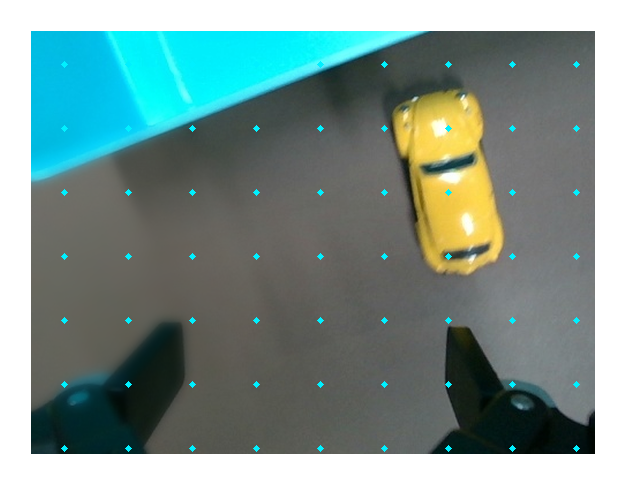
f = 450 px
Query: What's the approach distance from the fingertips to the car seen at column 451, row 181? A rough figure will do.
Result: 8 cm
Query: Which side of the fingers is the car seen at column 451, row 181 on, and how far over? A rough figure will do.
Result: 7 cm right
